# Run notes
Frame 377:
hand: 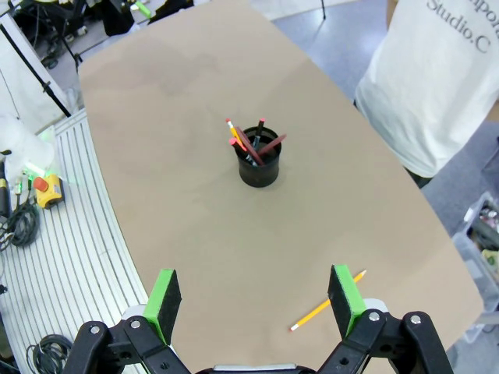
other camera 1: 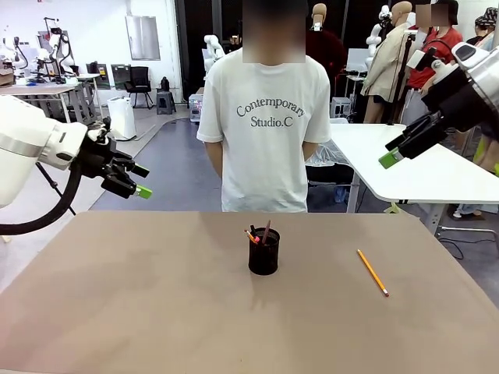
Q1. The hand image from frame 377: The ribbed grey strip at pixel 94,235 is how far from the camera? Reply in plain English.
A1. The z-distance from the camera to the ribbed grey strip at pixel 94,235 is 0.689 m.

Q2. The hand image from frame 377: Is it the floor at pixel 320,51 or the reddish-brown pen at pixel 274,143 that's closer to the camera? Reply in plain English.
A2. Of the floor at pixel 320,51 and the reddish-brown pen at pixel 274,143, the lower depth value goes to the reddish-brown pen.

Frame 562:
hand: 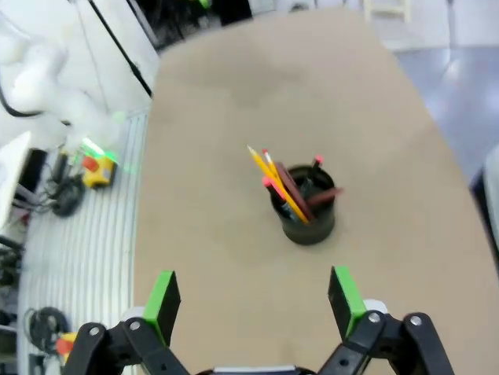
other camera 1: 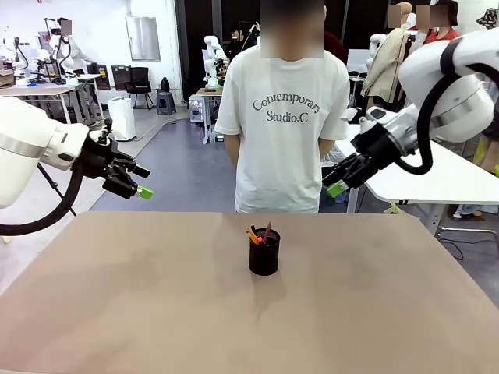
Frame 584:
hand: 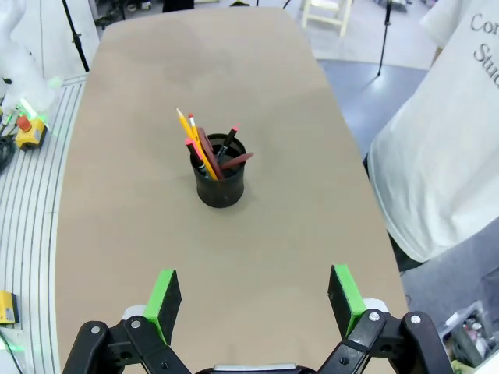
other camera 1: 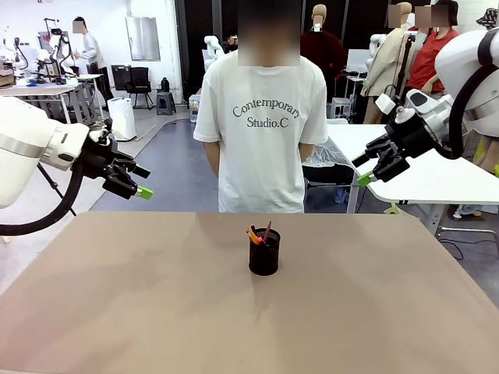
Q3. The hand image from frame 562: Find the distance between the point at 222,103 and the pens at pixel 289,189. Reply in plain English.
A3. As the crow flies, the point at 222,103 to the pens at pixel 289,189 is 0.329 m.

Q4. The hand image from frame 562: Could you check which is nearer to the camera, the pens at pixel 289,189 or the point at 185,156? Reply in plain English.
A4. Between the pens at pixel 289,189 and the point at 185,156, the one that comes first in depth is the pens at pixel 289,189.

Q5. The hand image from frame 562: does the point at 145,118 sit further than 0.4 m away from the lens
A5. yes

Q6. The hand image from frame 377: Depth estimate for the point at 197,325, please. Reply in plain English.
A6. The point at 197,325 lies at roughly 0.481 m from the camera.

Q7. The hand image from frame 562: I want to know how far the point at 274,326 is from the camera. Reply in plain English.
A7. Looking through the camera, the point at 274,326 is about 0.372 m away.

